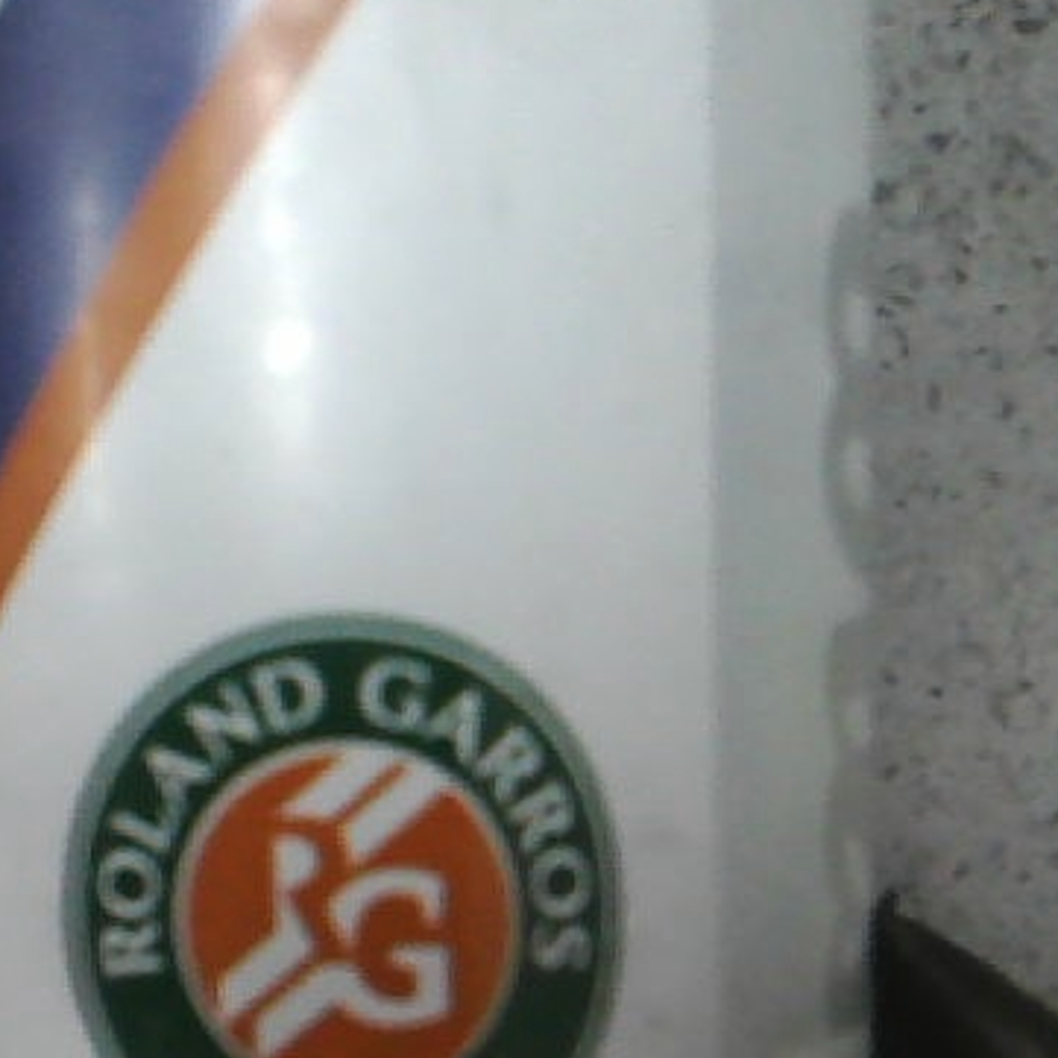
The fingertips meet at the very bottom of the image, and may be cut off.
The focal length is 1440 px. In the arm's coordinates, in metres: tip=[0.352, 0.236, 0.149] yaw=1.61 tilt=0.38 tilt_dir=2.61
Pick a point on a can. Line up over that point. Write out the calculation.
Can: at (341, 578)
Where the gripper would land: (373, 1045)
Error right in the image ≈ -0.010 m
Error up in the image ≈ 0.037 m
Image right, in the arm's axes = (cos(yaw), sin(yaw)) = (cos(1.61), sin(1.61)) = (-0.039, 0.999)
Image up, in the arm's axes = (-sin(yaw), cos(yaw)) = (-0.999, -0.039)
Move = error right × image right + error up × image up = -0.010 × (-0.039, 0.999) + 0.037 × (-0.999, -0.039) = (-0.037, -0.011) m
New position = tip + move = (0.352, 0.236) + (-0.037, -0.011) = (0.315, 0.225) m
Distance to move = √((-0.037)² + (-0.011)²) = 0.039 m
Lined up already (within 0.02 m)? 0.039 ≥ 0.02, so no
